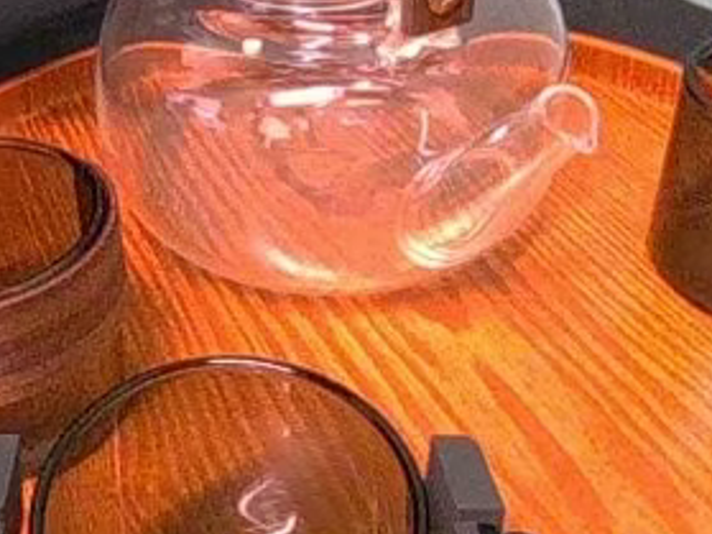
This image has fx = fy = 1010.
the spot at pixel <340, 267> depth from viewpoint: 27.6 centimeters
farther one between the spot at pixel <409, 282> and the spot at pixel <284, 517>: The spot at pixel <409, 282>
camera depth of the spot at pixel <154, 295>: 29.6 centimeters
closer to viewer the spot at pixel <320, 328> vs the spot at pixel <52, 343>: The spot at pixel <52, 343>
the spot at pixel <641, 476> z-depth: 25.6 centimeters
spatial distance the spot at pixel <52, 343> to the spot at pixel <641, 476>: 14.2 centimeters
